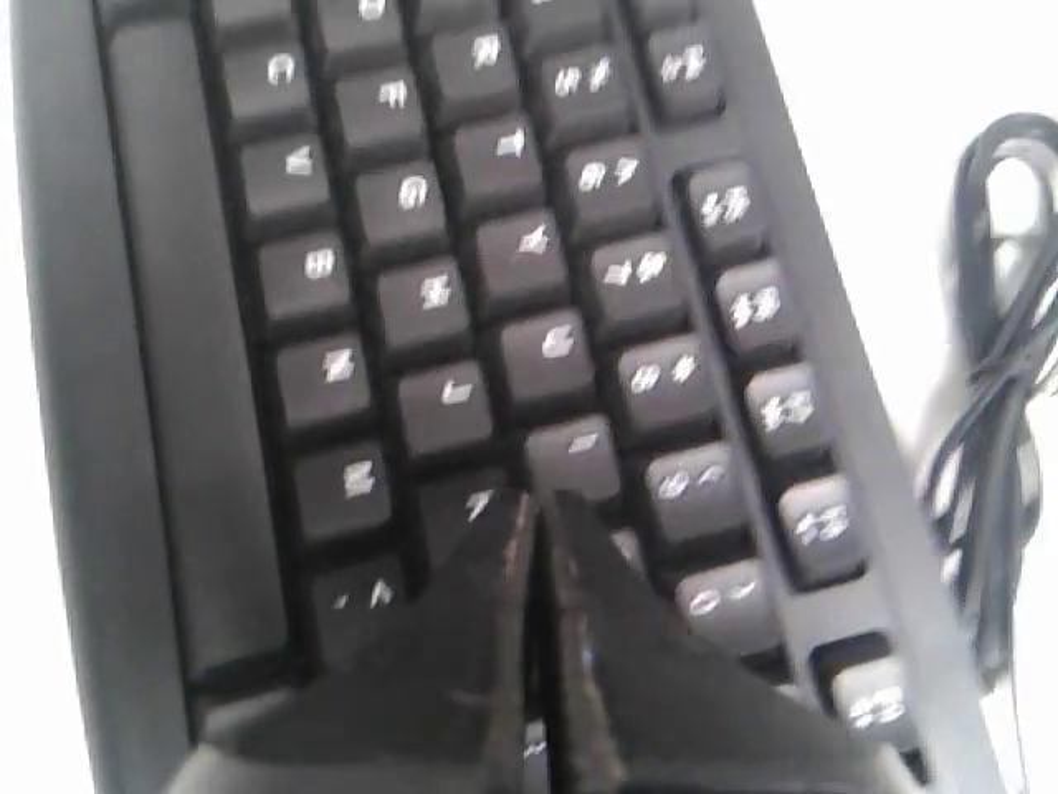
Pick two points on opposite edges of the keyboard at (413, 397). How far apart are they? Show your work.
Physical size ≈ 14.7 cm
Edges: (42, 397), (878, 397)
Apparent size = 878 − 42 = 836 px
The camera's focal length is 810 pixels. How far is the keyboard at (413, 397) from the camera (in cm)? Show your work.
Distance from the camera = focal length × physical size / apparent size = 810 × 14.7 / 836 = 14.2 cm
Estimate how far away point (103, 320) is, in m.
0.144
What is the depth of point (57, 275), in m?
0.147
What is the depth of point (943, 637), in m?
0.137
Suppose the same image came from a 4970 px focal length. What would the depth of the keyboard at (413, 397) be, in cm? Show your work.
Distance from the camera = focal length × physical size / apparent size = 4970 × 14.7 / 836 = 87.4 cm
